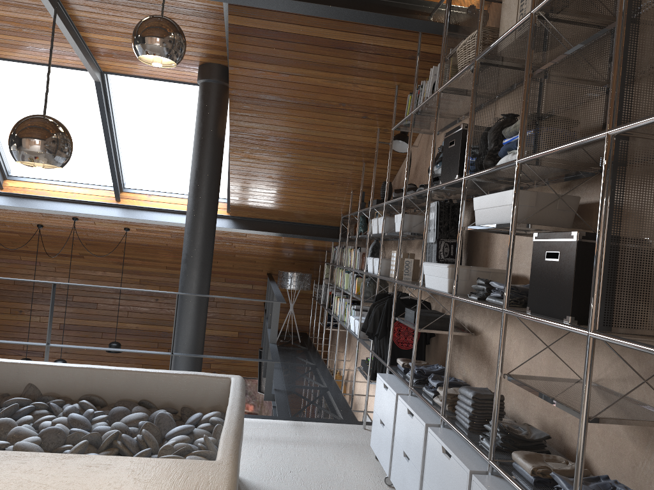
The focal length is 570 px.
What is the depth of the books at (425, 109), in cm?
408.3
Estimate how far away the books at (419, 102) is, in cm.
399.0
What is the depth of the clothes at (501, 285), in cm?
262.2
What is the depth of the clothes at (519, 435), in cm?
235.1
